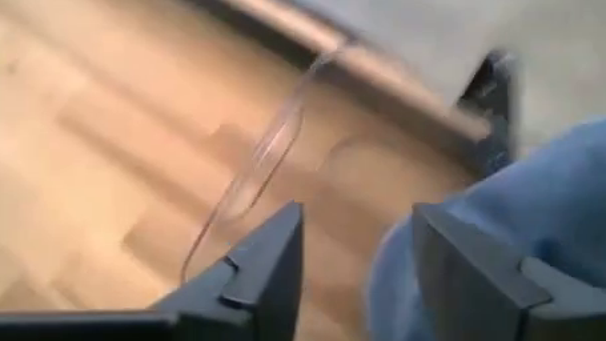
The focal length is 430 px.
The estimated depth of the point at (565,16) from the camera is 37.0 centimetres.
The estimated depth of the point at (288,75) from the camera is 34.0 centimetres.
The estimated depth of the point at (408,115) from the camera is 31.7 centimetres.
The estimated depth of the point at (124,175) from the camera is 32.8 centimetres.
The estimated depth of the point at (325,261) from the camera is 29.6 centimetres.
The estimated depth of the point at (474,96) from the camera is 30.9 centimetres.
